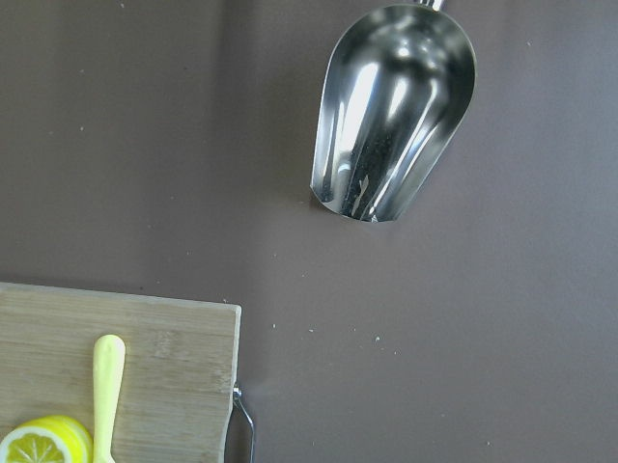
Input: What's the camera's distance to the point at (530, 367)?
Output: 0.342 m
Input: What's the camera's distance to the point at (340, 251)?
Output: 0.339 m
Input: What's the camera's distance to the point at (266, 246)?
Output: 0.340 m
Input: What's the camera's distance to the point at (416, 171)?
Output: 0.307 m
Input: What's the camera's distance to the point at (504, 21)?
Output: 0.323 m
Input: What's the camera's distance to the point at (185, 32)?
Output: 0.329 m
